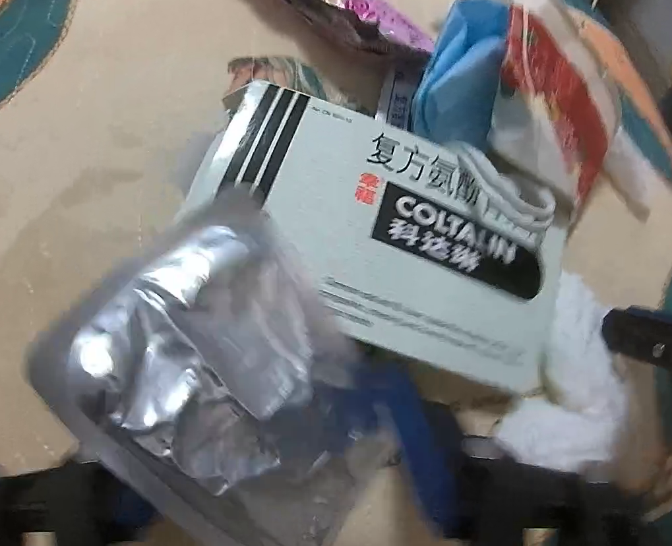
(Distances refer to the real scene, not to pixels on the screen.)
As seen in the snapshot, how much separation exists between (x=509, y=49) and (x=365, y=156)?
65 millimetres

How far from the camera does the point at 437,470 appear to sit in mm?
80

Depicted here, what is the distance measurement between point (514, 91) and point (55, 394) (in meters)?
0.154

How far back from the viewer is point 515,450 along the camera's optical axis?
0.435 feet

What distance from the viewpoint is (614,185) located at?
0.604 ft

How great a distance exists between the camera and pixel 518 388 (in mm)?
123

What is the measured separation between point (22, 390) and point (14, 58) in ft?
0.520

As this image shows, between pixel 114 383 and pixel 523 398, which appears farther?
pixel 523 398

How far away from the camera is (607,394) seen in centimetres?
14.8

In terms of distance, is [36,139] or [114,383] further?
[36,139]

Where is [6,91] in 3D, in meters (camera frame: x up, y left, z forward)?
(0.085, 0.149, 0.127)

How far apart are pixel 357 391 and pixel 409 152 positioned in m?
0.077

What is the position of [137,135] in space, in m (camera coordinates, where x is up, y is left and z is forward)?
(0.053, 0.075, 0.136)

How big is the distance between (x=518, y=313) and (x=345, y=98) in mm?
109

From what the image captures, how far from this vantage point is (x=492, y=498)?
2.63 inches

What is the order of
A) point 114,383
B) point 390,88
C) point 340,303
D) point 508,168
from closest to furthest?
point 114,383, point 340,303, point 508,168, point 390,88

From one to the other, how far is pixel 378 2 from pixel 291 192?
0.111m

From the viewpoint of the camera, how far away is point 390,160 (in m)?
0.126

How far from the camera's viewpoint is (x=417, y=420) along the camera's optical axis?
0.307 feet

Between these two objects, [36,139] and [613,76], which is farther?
[613,76]

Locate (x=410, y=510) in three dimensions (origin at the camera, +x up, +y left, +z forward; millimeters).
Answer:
(-80, -27, 119)

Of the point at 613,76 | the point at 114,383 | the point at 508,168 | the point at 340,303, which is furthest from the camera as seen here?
the point at 613,76

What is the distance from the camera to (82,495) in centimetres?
5.8
